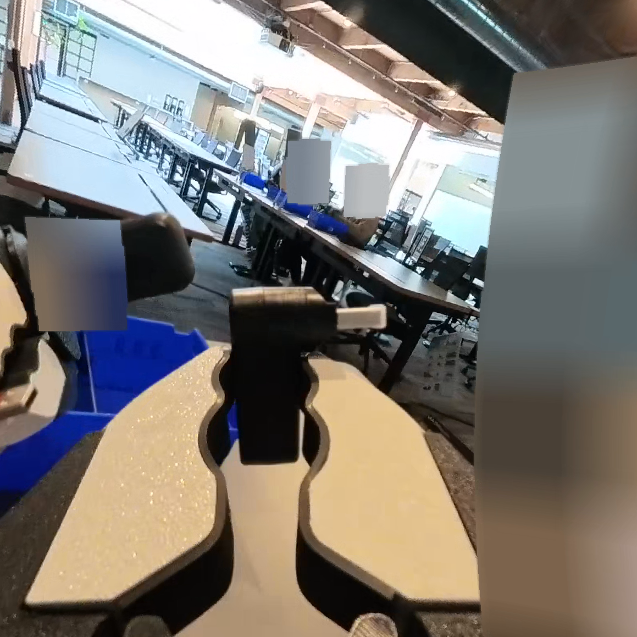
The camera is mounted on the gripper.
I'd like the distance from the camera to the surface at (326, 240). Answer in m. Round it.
3.22 m.
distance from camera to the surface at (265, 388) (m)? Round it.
0.12 m.
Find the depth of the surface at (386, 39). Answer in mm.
4891 mm.
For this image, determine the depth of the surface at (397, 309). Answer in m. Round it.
3.22 m.
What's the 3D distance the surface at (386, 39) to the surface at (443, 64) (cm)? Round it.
74 cm.
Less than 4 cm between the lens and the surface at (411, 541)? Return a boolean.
False
